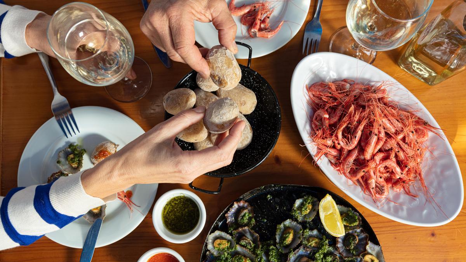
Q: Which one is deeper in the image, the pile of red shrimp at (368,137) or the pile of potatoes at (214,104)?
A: the pile of red shrimp
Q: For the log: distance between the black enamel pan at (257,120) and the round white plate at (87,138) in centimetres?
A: 28.0 centimeters
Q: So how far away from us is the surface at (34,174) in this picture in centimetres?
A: 59.0 centimeters
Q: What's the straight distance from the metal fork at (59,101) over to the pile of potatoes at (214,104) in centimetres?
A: 26.9 centimeters
